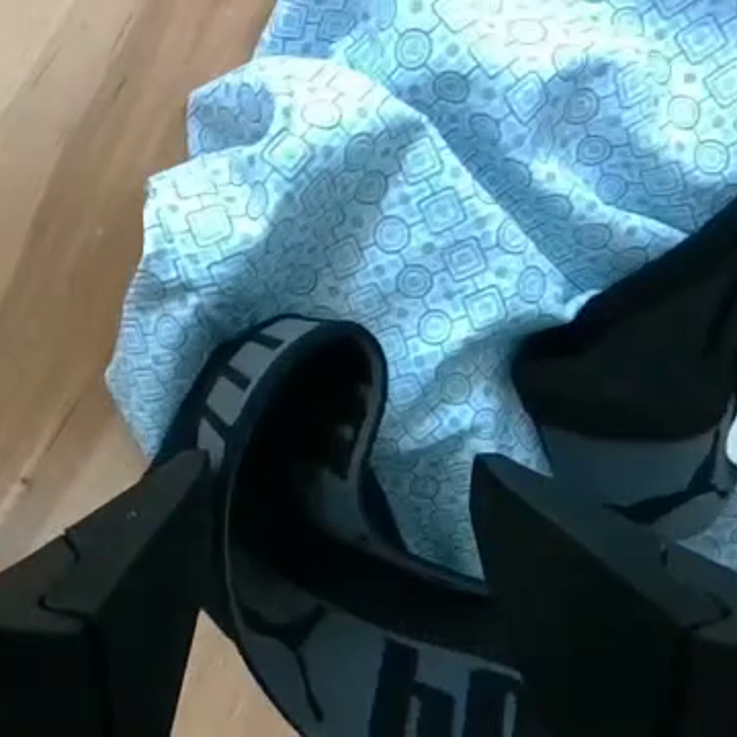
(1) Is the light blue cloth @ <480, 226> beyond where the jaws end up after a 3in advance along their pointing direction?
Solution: No.
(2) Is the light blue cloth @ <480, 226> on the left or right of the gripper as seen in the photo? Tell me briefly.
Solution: Right for the light blue cloth @ <480, 226>.
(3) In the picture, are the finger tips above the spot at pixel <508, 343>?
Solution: No.
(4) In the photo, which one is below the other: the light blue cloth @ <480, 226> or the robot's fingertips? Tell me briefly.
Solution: The robot's fingertips appear below the light blue cloth @ <480, 226> in the photo.
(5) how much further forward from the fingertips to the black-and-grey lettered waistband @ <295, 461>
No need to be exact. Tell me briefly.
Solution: About 1in along the axis.
